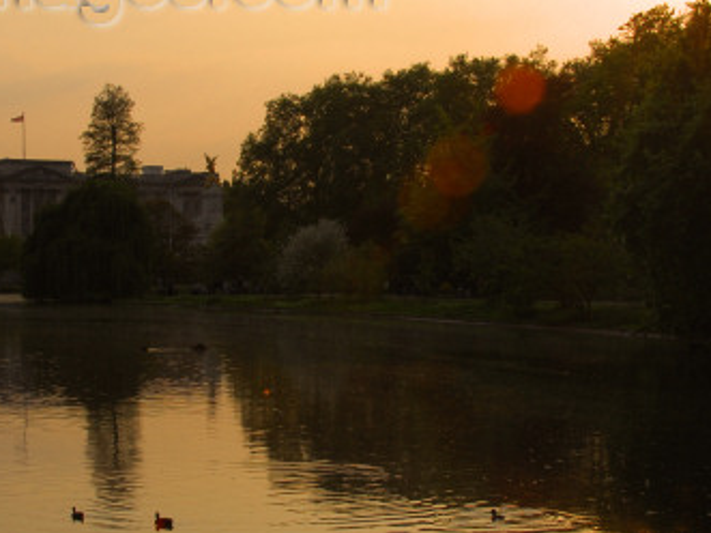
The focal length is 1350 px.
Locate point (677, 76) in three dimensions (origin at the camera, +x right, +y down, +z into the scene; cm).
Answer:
(1171, -691, 4982)

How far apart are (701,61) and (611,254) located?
16330 millimetres

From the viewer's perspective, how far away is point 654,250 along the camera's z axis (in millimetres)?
47768

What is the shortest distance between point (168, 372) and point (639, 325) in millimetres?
28163

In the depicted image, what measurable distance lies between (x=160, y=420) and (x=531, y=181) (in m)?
56.5

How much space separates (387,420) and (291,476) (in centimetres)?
665

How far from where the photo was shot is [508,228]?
221 feet

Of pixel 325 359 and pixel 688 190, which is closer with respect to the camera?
pixel 325 359

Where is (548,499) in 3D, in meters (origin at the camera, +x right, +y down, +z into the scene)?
(2.02, 2.44, 14.21)

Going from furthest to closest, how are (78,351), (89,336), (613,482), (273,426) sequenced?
1. (89,336)
2. (78,351)
3. (273,426)
4. (613,482)

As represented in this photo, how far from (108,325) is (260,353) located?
20.4 m

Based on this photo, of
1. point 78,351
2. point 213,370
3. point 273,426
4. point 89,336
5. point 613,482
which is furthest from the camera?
point 89,336

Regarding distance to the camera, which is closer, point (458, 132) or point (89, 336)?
point (89, 336)

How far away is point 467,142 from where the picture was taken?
77.4 m

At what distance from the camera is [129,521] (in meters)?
12.6

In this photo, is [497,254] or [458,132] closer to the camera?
[497,254]

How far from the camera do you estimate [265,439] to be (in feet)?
63.4

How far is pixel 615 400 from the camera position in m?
26.3

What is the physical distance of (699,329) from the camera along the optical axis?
164 ft

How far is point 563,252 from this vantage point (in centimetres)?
6297

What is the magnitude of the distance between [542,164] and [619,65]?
26.0ft

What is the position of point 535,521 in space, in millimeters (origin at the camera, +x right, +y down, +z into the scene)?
(1717, 2426, 12929)

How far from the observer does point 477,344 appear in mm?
47618
